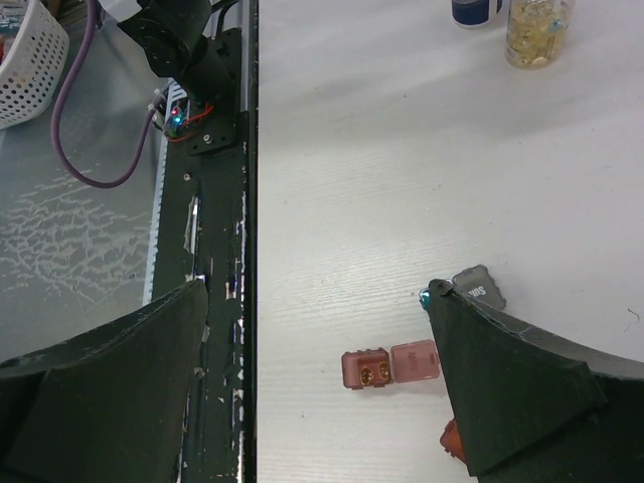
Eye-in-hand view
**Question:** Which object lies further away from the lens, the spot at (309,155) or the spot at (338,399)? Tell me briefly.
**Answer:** The spot at (309,155) is the farther one.

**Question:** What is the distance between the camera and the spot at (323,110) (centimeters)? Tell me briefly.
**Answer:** I'd say 44.8 centimeters.

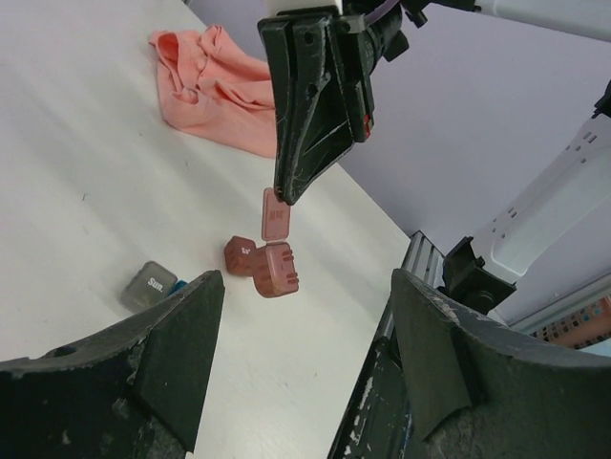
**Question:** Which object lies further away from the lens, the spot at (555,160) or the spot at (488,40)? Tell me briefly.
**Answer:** The spot at (488,40) is the farther one.

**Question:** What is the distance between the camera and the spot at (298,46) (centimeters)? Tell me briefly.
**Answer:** I'd say 24.7 centimeters.

